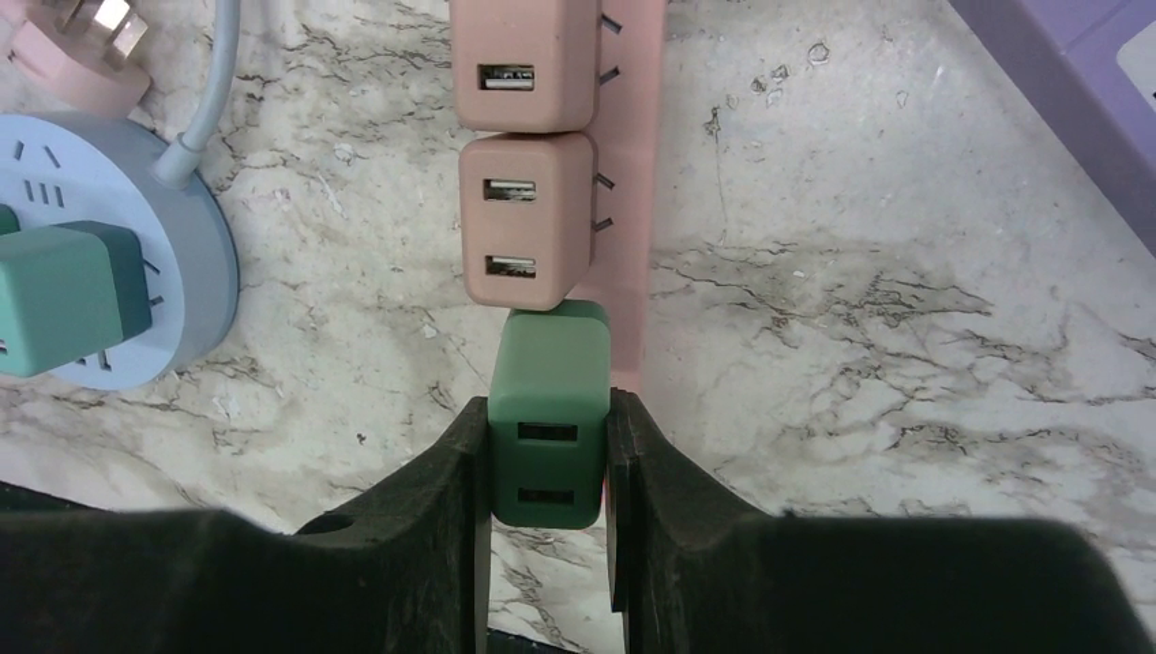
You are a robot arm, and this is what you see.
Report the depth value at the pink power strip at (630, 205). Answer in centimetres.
That's 17.5 centimetres.

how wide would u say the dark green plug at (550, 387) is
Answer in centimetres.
Something like 2.4 centimetres.

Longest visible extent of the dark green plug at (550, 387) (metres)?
Maybe 0.051 metres.

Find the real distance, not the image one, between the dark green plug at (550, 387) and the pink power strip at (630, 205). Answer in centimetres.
About 7.6 centimetres.

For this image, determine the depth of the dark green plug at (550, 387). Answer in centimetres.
It's 12.1 centimetres away.

